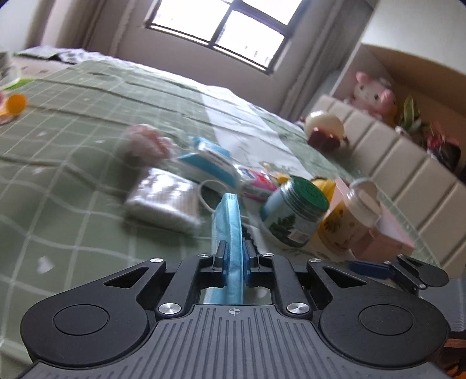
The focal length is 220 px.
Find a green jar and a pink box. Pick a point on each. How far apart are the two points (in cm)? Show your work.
Green jar: at (295, 209), depth ≈ 25.8 cm
Pink box: at (387, 240), depth ≈ 32.9 cm
Gap in the image plane ≈ 22.5 cm
Depth gap = 32.9 - 25.8 = 7.1 cm
Straight-line distance = sqrt(gap in the image plane^2 + depth gap^2) = sqrt(22.5^2 + 7.1^2) = 23.6 cm
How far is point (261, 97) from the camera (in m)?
2.105
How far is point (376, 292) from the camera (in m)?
0.060
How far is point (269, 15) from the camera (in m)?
1.641
